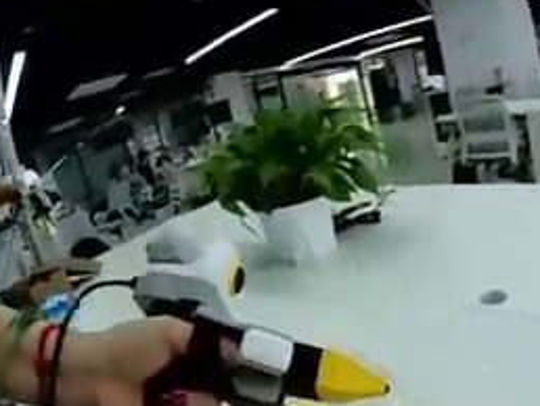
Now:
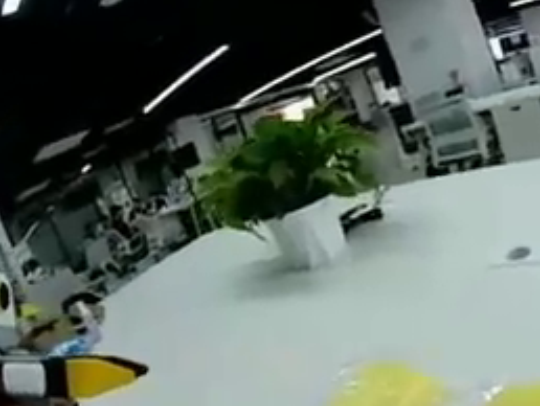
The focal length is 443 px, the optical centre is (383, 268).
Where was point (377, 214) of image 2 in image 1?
[375, 217]
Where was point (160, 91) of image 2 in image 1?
[203, 44]
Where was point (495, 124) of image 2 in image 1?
[528, 130]
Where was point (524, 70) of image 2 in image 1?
out of view
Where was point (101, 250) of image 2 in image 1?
[122, 193]
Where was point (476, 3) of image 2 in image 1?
[531, 3]
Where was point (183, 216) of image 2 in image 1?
[207, 172]
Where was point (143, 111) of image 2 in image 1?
[184, 62]
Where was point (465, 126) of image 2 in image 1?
[498, 127]
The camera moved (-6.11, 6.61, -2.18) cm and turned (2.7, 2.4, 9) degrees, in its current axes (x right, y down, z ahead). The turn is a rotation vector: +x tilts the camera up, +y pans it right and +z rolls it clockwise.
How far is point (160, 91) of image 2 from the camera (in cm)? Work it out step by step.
In image 1: (203, 44)
Lens distortion: too large to triangulate
Depth: about 516.7 cm
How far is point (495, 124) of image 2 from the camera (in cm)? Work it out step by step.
In image 1: (528, 130)
Lens distortion: too large to triangulate
Depth: about 316.3 cm
